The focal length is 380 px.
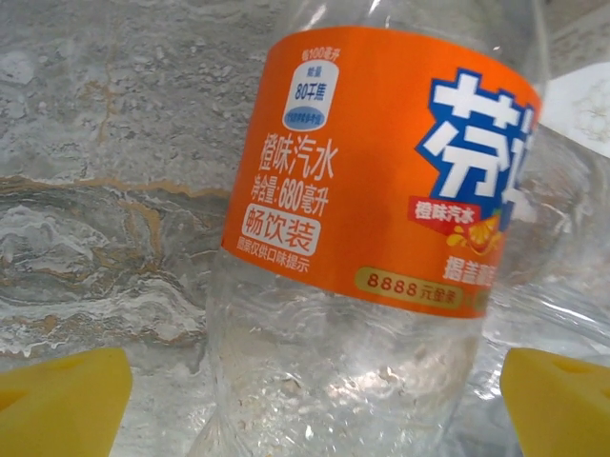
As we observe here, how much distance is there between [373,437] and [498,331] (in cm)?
6.6

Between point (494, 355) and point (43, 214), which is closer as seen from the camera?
point (43, 214)

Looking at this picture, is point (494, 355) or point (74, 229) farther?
point (494, 355)

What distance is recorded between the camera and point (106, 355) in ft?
0.28

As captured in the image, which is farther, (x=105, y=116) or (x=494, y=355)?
(x=494, y=355)

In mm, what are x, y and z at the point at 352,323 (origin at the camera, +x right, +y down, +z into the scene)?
(16, 36, 142)

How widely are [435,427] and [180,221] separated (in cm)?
12.8

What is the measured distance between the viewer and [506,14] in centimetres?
13.9

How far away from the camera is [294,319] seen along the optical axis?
13.8 centimetres

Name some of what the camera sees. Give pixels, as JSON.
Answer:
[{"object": "orange label", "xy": [381, 171]}]

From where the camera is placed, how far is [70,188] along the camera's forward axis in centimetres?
12.3

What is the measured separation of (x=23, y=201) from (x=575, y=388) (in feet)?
0.52

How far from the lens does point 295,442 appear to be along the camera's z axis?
142 millimetres

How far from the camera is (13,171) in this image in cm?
12.1

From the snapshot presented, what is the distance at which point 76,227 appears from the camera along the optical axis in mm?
125

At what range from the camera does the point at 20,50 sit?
0.12 metres

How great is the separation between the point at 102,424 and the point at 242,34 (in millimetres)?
121

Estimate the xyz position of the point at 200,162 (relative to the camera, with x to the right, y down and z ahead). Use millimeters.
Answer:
(-38, -23, 129)
